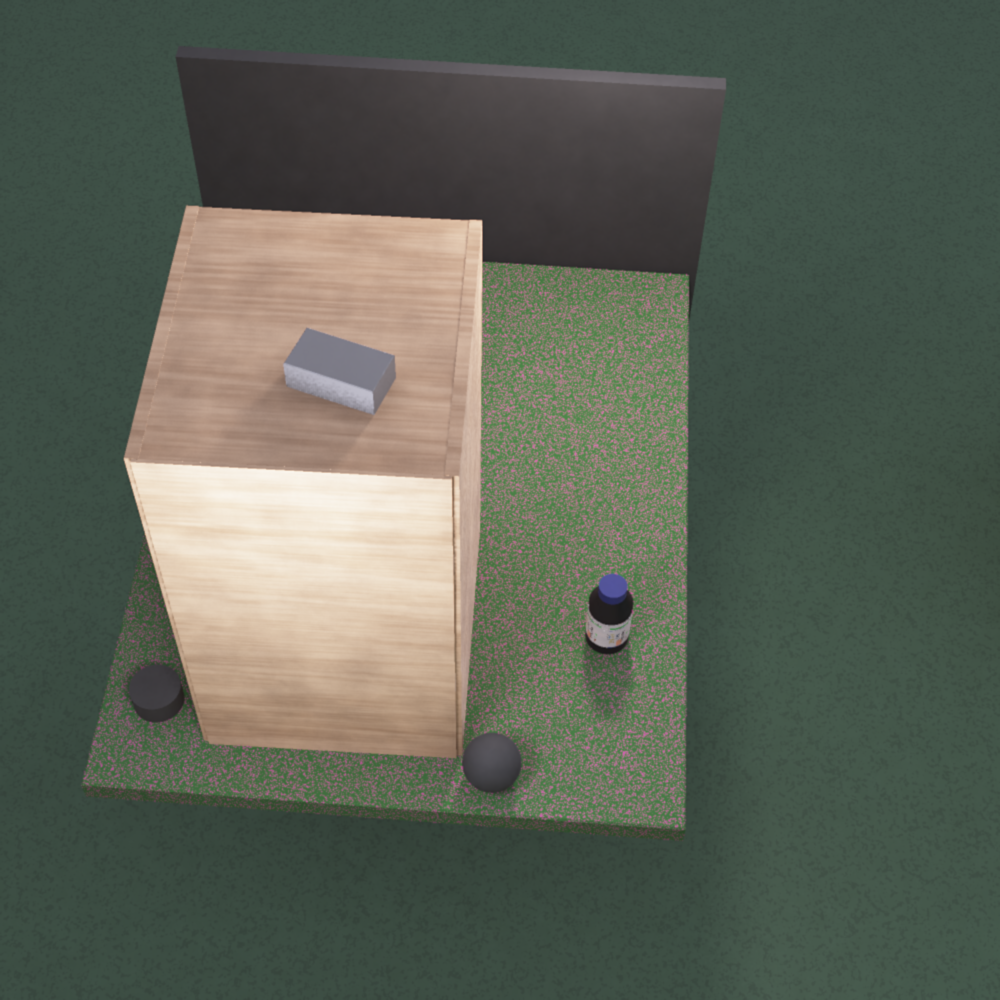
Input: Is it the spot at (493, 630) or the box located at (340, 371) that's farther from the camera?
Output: spot at (493, 630)
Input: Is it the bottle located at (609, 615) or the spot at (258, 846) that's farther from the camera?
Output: spot at (258, 846)
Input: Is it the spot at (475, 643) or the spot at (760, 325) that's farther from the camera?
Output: spot at (760, 325)
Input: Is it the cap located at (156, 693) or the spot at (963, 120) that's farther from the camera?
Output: spot at (963, 120)
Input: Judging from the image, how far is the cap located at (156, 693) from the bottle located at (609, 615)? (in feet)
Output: 1.6
